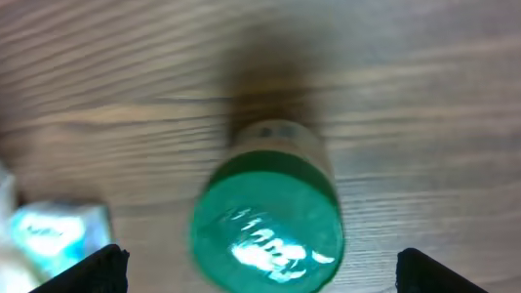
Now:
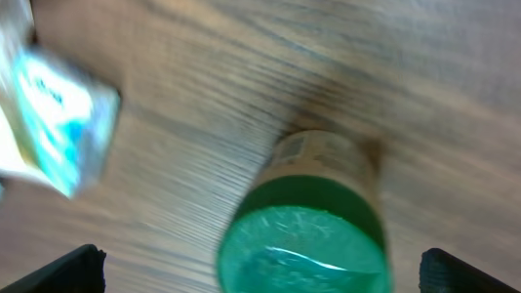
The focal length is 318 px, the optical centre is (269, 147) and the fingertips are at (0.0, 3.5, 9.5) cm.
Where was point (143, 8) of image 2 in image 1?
[87, 130]
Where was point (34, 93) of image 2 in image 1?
[35, 238]
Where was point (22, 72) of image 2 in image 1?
[21, 227]
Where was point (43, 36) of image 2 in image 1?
[27, 190]
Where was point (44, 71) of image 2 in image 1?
[37, 219]
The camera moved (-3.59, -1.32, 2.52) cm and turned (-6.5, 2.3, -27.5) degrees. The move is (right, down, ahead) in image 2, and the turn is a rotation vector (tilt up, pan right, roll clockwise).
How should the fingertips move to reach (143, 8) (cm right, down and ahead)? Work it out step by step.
Same point in image 1: (87, 130)
Lens distortion: small
With the camera's turn undone = (87, 130) rotated by (6.5, -2.3, 27.5) degrees = (104, 4)
Disparity in x = 104 - 143 = -39 px
Pixels from centre = 104 - 269 = -165 px
Depth = (focal length * move right - pixels from centre * move ahead) / disparity = (318 * (-3.59) - (-165) * 2.52) / (-39) = (-1141.62 - (-415.8)) / (-39) = -725.82 / (-39) = 18.6 cm
Right of the camera = (x - centre x) * depth / focal length = (143 - 269) * 18.6 / 318 = -7.4 cm
Down from the camera = (y - centre y) * depth / focal length = (8 - 147) * 18.6 / 318 = -8.1 cm
From the fingertips = (right, down, depth) - fingertips = (-7.4, -8.1, 18.6) - (0.0, 3.5, 9.5) = (-7.4, -11.6, 9.1) cm
Between the fingers? no
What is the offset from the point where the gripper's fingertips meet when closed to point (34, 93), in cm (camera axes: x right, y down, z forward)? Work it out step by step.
Same point in image 1: (35, 238)
Lens distortion: small, but the point shifts too little to triangulate reliably
Depth by eye ~ 18.0 cm
Right of the camera ~ -13.5 cm
Down from the camera ~ -3.1 cm
From the fingertips = (right, down, depth) - fingertips = (-13.5, -3.1, 18.0) - (0.0, 3.5, 9.5) = (-13.5, -6.6, 8.5) cm
Between the fingers? no
